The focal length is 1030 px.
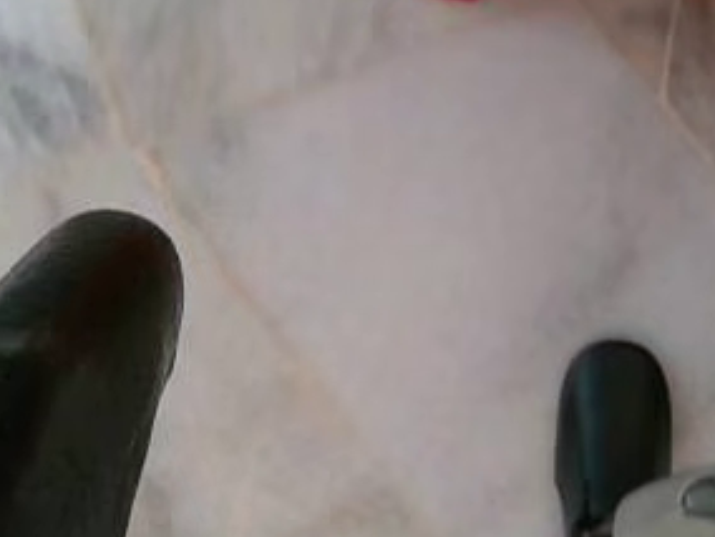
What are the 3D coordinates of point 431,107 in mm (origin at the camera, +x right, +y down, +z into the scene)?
(49, -105, 658)

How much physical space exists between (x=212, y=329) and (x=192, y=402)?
0.050 meters

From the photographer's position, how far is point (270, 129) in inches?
26.53

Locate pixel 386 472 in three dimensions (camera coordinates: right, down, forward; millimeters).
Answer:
(19, 131, 660)

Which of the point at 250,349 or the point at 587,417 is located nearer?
the point at 587,417

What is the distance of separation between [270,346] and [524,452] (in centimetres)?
17.8

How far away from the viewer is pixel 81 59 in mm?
695

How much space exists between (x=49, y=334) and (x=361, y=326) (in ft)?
1.921

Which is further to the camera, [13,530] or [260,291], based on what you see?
[260,291]

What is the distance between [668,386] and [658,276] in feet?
0.230

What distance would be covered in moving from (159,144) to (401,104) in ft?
0.537

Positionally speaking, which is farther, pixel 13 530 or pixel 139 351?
pixel 139 351

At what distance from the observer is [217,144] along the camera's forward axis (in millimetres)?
679

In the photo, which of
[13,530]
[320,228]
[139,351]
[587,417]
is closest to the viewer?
[13,530]

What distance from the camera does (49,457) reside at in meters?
0.070

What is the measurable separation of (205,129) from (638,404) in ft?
1.084

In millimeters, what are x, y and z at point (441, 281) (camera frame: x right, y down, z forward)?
(55, 8, 656)

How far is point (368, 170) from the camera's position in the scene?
663 mm

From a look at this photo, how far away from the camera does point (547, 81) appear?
648mm

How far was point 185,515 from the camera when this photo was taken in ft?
2.227

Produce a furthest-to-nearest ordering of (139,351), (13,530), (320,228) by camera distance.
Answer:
(320,228), (139,351), (13,530)

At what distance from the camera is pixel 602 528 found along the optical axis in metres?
0.588

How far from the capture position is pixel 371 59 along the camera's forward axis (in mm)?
665
